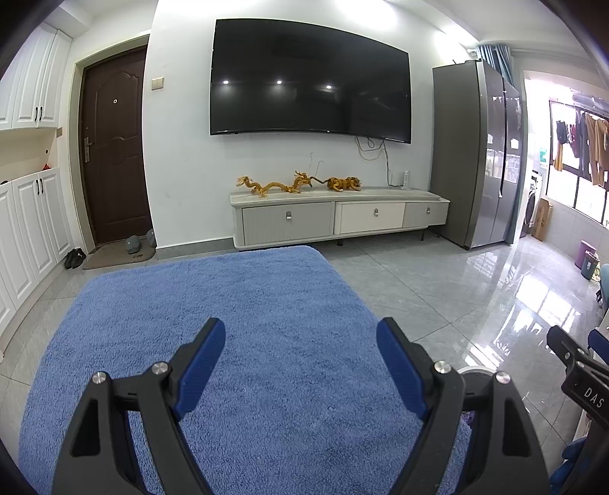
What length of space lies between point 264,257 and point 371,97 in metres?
1.606

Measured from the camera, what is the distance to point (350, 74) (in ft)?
4.180

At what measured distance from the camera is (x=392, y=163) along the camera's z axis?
69.71 inches

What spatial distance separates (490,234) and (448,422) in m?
2.441

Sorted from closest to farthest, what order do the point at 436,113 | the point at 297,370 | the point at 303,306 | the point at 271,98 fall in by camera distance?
the point at 297,370, the point at 303,306, the point at 271,98, the point at 436,113

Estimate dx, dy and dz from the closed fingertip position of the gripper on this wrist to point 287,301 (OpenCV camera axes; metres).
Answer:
(-0.022, 0.038, 0.241)

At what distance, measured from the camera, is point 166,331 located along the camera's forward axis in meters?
0.291

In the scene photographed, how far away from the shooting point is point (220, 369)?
0.245m

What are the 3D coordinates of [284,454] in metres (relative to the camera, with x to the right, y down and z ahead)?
(-0.016, 0.181, 0.156)

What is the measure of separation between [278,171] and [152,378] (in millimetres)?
1584

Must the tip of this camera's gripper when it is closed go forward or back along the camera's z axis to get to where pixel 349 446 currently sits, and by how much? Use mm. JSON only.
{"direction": "forward", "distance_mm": 32}

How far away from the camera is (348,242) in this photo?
1789 millimetres

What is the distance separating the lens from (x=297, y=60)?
1138mm

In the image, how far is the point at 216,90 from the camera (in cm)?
108.6

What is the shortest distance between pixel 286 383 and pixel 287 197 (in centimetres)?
122.8

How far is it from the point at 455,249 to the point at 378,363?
1.952 m

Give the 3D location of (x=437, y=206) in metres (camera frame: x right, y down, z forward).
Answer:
(1.172, -0.437, 1.747)

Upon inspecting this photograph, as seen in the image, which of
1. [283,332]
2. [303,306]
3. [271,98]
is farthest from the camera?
[271,98]

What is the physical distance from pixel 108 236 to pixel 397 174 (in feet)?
9.299

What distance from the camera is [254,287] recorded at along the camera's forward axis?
0.405 meters

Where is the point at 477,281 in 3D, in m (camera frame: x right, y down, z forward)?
(1.201, 0.170, 1.269)

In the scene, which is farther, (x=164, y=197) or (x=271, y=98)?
(x=164, y=197)

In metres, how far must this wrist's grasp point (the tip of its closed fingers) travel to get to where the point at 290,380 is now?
0.151

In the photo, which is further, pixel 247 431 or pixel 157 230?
pixel 157 230

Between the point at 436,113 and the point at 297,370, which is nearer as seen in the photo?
the point at 297,370

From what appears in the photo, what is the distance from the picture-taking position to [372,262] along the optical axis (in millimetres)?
1495

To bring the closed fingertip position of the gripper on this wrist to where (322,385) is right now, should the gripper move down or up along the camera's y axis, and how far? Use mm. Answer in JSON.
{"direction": "down", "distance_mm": 108}
